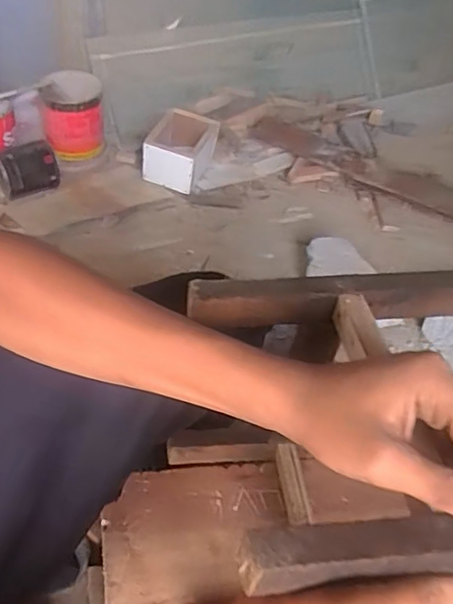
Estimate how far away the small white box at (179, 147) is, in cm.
133.9
